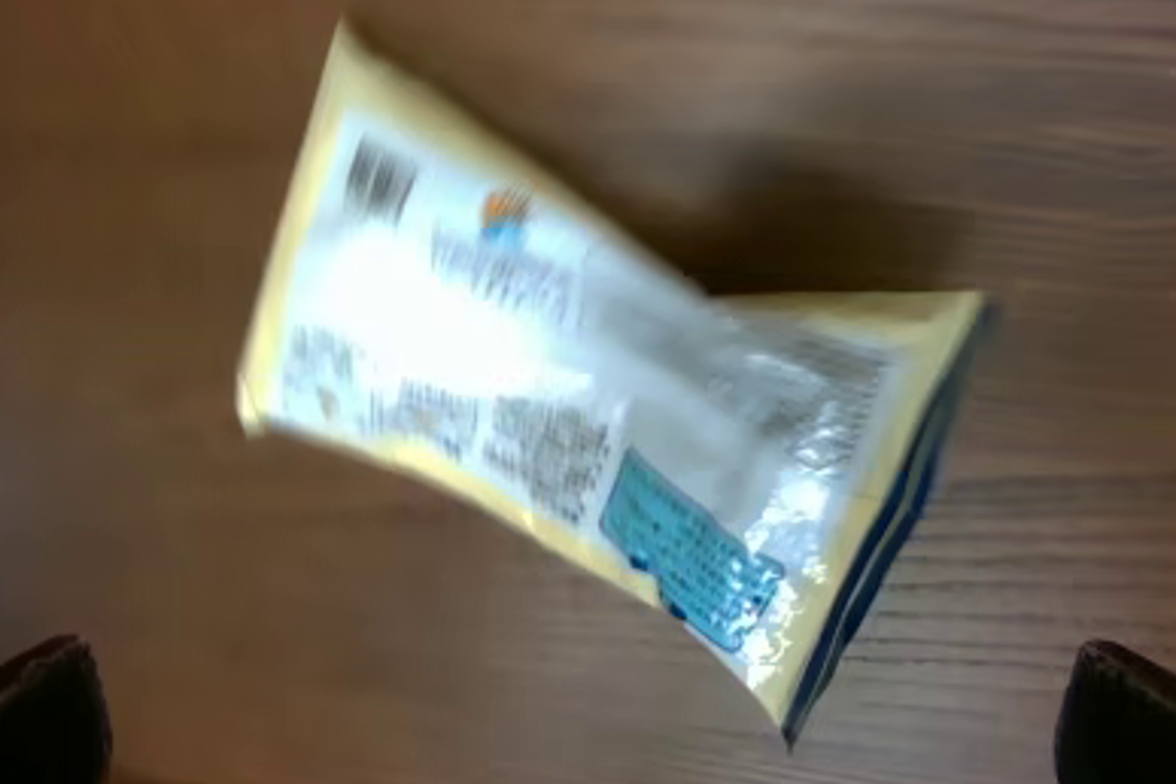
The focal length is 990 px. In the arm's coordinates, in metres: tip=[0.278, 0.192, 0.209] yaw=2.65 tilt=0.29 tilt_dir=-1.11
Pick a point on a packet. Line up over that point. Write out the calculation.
Packet: pixel (542, 408)
Going straight down, the gripper lands at: (737, 309)
Offset right in the picture ≈ -0.053 m
Offset up in the picture ≈ -0.033 m
Picture right, in the arm's axes = (cos(yaw), sin(yaw)) = (cos(2.65), sin(2.65)) = (-0.882, 0.472)
Picture up, in the arm's axes = (-sin(yaw), cos(yaw)) = (-0.472, -0.882)
Move = offset right × picture right + offset up × picture up = -0.053 × (-0.882, 0.472) + (-0.033) × (-0.472, -0.882) = (0.062, 0.004) m
New position = tip + move = (0.278, 0.192) + (0.062, 0.004) = (0.340, 0.196) m
Distance to move = √(0.062² + 0.004²) = 0.062 m
Lined up before the move (within 0.02 m)? 0.062 ≥ 0.02, so no
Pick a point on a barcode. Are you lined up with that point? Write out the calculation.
Barcode: pixel (381, 171)
Going straight down, the gripper lands at: (737, 309)
Offset right in the picture ≈ -0.104 m
Offset up in the picture ≈ 0.029 m
Picture right, in the arm's axes = (cos(yaw), sin(yaw)) = (cos(2.65), sin(2.65)) = (-0.882, 0.472)
Picture up, in the arm's axes = (-sin(yaw), cos(yaw)) = (-0.472, -0.882)
Move = offset right × picture right + offset up × picture up = -0.104 × (-0.882, 0.472) + 0.029 × (-0.472, -0.882) = (0.078, -0.075) m
New position = tip + move = (0.278, 0.192) + (0.078, -0.075) = (0.356, 0.117) m
Distance to move = √(0.078² + (-0.075)²) = 0.108 m
Lined up (within 0.02 m)? 0.108 ≥ 0.02, so no
